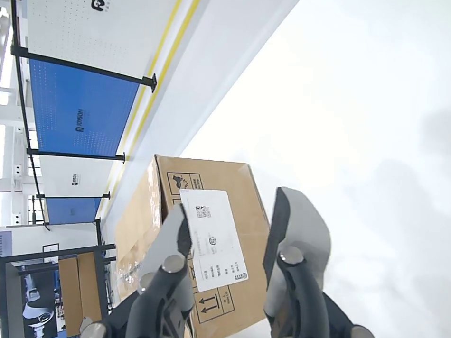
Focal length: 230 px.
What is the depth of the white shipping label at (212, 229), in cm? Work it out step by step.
Real size ≈ 13.0 cm
Edges: (205, 190), (223, 286)
Apparent size = sqrt((223 - 205)^2 + (286 - 190)^2) = 98 px
Depth = focal length * real size / apparent size = 230 * 13.0 / 98 = 30.5 cm
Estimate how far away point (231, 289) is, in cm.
29.4
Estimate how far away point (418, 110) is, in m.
0.211
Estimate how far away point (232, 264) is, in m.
0.309
